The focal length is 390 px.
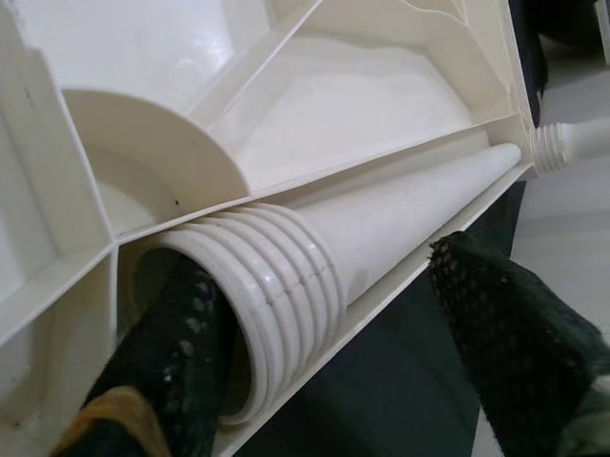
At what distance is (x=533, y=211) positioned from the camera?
499mm

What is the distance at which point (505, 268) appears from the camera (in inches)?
2.94

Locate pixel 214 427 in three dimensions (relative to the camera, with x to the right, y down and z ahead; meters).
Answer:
(-0.015, 0.034, 0.065)

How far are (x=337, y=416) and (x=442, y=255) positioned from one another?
0.432 ft

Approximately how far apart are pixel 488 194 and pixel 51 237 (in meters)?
0.201

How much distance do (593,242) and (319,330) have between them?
45.7 cm

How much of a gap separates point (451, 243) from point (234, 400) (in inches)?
2.27

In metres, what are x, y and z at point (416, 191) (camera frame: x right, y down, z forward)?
(0.043, -0.013, 0.149)

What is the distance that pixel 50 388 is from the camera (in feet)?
0.275

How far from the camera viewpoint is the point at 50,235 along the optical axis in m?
0.078

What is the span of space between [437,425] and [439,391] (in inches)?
0.85

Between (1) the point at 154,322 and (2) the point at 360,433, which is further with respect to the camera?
(2) the point at 360,433

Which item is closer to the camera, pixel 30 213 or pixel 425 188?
pixel 30 213

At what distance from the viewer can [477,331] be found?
7.6 centimetres

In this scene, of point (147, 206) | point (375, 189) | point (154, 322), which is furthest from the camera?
point (375, 189)

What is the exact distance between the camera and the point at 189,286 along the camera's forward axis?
6.6cm

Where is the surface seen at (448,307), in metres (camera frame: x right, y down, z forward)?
(0.032, 0.018, 0.087)

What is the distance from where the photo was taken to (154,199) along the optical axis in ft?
0.315

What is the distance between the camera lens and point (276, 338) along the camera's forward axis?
74 millimetres

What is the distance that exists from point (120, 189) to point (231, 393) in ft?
0.174

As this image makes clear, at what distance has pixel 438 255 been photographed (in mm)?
92

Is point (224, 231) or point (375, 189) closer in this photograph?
point (224, 231)

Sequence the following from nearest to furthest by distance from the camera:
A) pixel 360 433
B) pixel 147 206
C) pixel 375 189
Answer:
pixel 147 206 → pixel 375 189 → pixel 360 433
